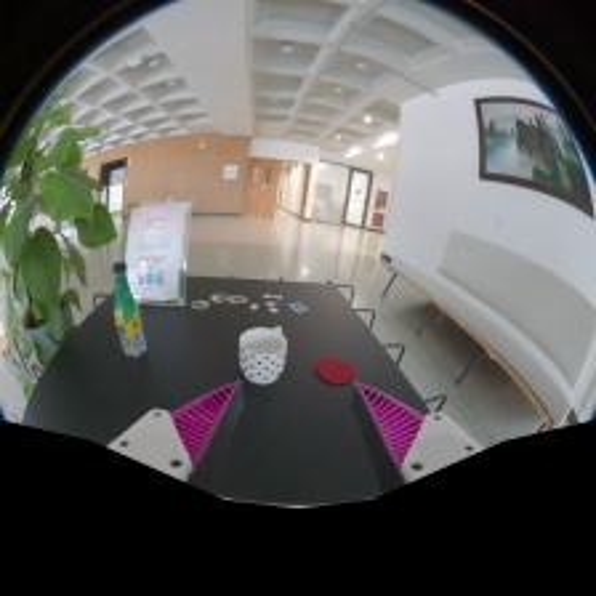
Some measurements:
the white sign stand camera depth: 0.62 meters.
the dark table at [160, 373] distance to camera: 0.39 meters.
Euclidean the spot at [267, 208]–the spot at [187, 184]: 2.84 meters.
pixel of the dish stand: Dish stand not found.
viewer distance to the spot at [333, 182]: 7.09 meters.
